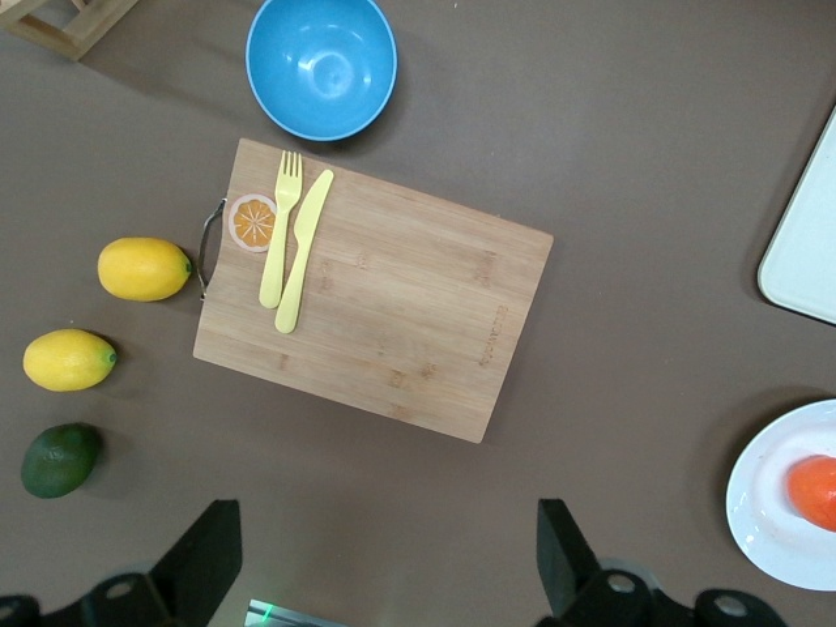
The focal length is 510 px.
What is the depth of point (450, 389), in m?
0.545
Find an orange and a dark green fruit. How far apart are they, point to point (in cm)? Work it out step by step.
Orange: pixel (251, 221), depth ≈ 51.2 cm
Dark green fruit: pixel (59, 460), depth ≈ 52.9 cm
Offset across the image ≈ 32.5 cm
Depth offset = 52.9 − 51.2 = 1.7 cm
Total distance = √(offset across the image² + depth offset²) = √(32.5² + 1.7²) = 32.5 cm
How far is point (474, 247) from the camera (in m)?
0.514
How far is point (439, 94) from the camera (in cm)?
50.0
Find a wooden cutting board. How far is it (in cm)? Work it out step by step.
Position in the image: (422, 281)
Opposite edges: (221, 248), (518, 340)
Size in pixels = √((518 − 221)² + (340 − 248)²) = 311 px
True size ≈ 32.3 cm
Distance from the camera = focal length × true size ÷ size in pixels = 510 × 32.3 ÷ 311 = 53.0 cm
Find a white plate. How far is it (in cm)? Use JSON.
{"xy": [785, 545], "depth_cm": 57.9}
